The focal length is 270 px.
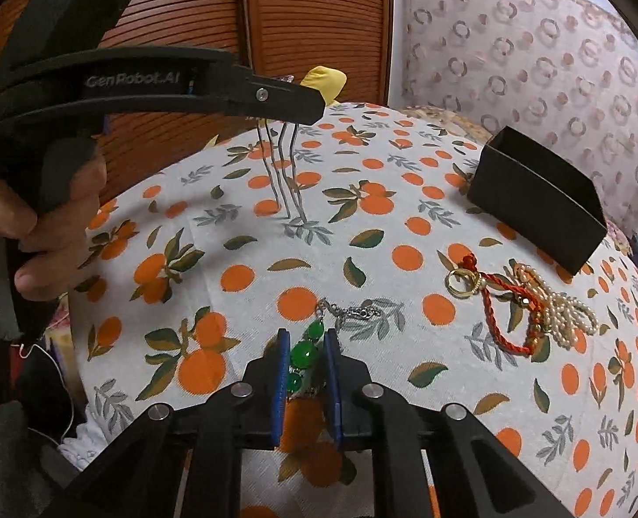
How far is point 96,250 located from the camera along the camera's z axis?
0.17 metres

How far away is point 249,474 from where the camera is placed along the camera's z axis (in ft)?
0.28

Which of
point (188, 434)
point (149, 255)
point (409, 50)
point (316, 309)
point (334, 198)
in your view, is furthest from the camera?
point (409, 50)

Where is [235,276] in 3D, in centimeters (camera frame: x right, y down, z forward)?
(-4.9, 1.0, 15.6)

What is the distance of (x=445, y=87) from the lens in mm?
1601

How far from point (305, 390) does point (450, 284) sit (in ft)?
0.35

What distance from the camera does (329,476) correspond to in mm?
86

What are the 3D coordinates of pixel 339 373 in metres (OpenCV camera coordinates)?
(0.008, 0.040, 0.088)

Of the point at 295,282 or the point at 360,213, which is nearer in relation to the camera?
the point at 295,282

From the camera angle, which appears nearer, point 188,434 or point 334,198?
point 188,434

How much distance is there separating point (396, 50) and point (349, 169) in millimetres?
2190

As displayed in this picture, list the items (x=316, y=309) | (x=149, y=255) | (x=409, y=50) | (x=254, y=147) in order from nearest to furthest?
(x=316, y=309), (x=149, y=255), (x=254, y=147), (x=409, y=50)

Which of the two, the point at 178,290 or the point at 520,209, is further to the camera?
the point at 520,209

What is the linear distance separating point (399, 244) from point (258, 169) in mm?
149

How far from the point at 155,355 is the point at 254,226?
107mm

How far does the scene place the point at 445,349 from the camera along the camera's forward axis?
125 mm

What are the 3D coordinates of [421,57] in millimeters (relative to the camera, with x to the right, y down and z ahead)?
(818, -1578, 1564)

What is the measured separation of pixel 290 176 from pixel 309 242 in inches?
3.36

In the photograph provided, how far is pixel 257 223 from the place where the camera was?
0.19m

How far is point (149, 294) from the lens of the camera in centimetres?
14.5

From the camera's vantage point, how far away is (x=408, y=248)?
17.2cm

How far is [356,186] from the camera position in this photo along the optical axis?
219 millimetres

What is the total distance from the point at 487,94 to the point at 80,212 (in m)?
2.20
